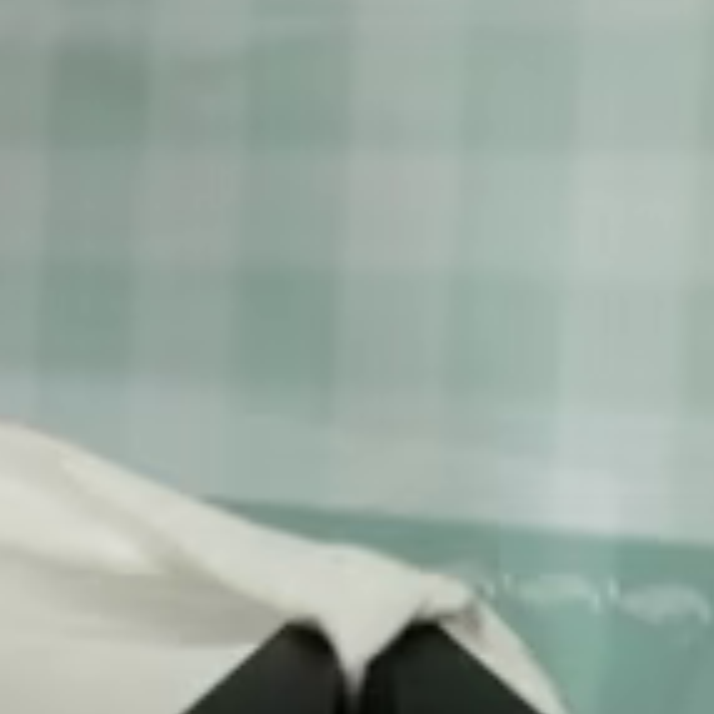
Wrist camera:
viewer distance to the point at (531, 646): 0.38 m
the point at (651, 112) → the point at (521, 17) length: 0.06 m
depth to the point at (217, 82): 0.42 m
